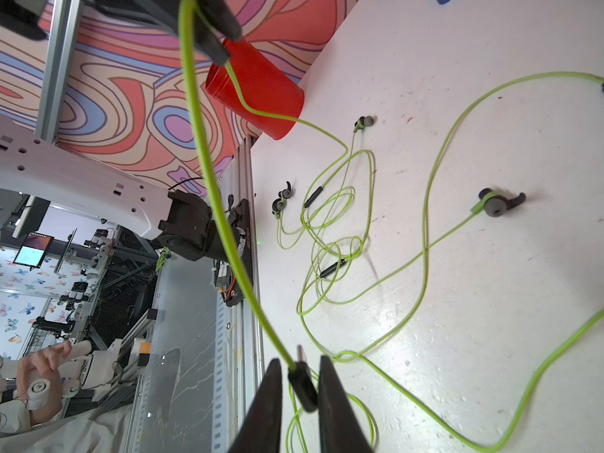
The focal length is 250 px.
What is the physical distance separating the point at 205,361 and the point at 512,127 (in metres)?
0.518

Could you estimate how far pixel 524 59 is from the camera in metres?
0.212

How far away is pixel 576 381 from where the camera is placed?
140 millimetres

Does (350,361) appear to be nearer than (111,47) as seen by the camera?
Yes

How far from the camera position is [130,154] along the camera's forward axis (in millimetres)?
643

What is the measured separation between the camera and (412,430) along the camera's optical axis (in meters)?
0.190

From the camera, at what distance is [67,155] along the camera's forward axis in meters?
0.305

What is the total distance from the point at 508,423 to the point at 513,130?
0.635 feet

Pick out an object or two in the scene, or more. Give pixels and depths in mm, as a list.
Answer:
- small dark angled plug [302,385]: 93 mm
- red plastic cup [261,94]: 443 mm

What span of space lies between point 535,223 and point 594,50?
122 millimetres

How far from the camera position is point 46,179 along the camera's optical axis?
0.941 feet

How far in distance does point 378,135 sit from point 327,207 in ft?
0.342

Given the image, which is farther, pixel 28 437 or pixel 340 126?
pixel 28 437

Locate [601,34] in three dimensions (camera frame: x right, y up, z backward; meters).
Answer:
(0.211, 0.126, -0.179)

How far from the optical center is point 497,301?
176 mm

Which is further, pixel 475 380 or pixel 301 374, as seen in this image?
pixel 475 380

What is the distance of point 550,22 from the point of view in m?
0.206

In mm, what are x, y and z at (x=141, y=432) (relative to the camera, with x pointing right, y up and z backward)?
(-363, -436, -574)
